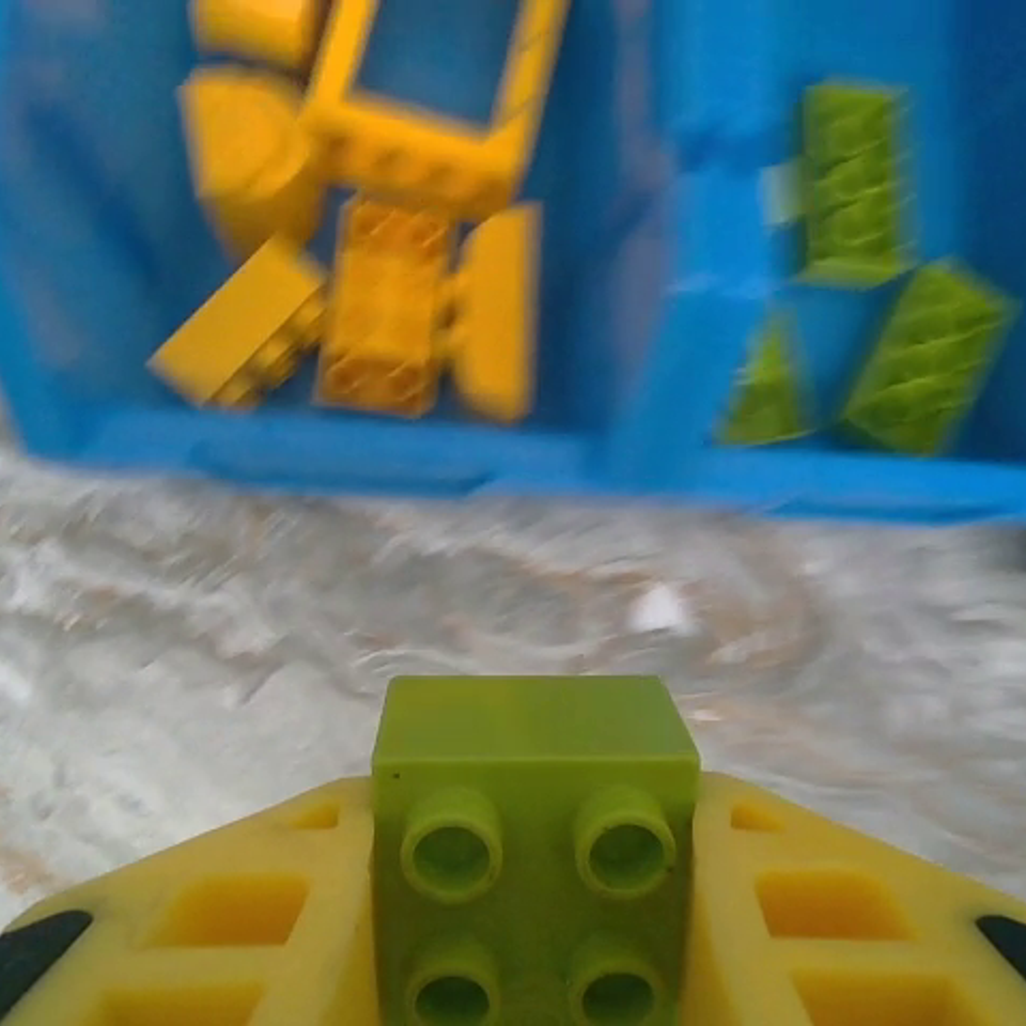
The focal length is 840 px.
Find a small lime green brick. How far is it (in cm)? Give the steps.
Location: (860, 246)
Endpoints: (855, 86), (859, 286)
Size in the image = √((859 − 855)² + (286 − 86)²) = 200 px
True size ≈ 6.8 cm
Depth = focal length × true size / size in the image = 840 × 6.8 / 200 = 28.6 cm
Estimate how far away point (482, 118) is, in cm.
27.7
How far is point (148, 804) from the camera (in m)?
0.245
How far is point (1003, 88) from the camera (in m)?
0.288
